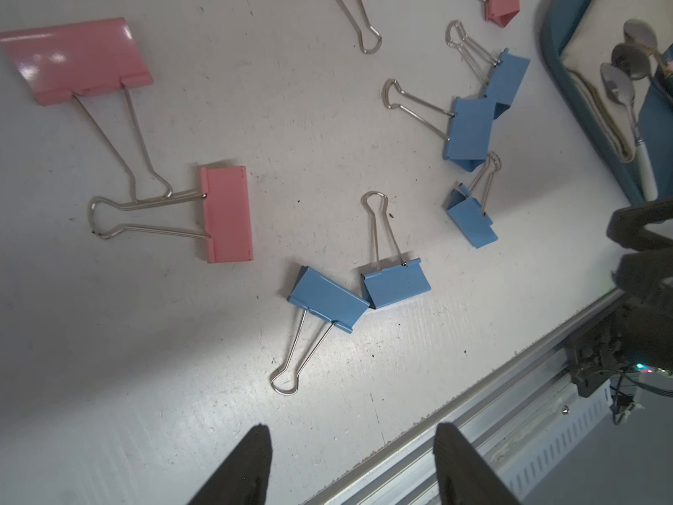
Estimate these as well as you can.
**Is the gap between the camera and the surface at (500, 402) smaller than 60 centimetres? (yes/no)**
Yes

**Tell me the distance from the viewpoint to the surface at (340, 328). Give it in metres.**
It's 0.196 metres away.

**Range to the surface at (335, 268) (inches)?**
It's about 8.1 inches away.

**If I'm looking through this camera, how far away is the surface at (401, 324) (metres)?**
Roughly 0.226 metres.

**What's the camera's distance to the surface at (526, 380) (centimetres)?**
The depth is 28.2 centimetres.

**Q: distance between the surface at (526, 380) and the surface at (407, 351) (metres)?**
I get 0.155 metres.

